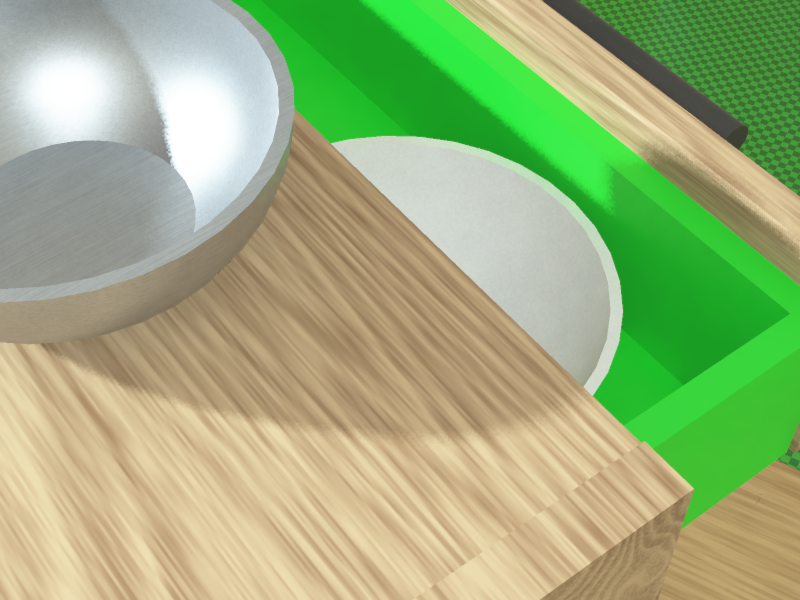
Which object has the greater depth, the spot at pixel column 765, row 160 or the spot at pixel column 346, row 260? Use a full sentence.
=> Between the spot at pixel column 346, row 260 and the spot at pixel column 765, row 160, the one that lies farther from the camera is the spot at pixel column 765, row 160.
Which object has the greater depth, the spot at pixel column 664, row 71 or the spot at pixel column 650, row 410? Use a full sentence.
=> Between the spot at pixel column 650, row 410 and the spot at pixel column 664, row 71, the one that lies farther from the camera is the spot at pixel column 664, row 71.
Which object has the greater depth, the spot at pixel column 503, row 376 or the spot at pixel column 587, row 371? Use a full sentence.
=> Between the spot at pixel column 587, row 371 and the spot at pixel column 503, row 376, the one that lies farther from the camera is the spot at pixel column 587, row 371.
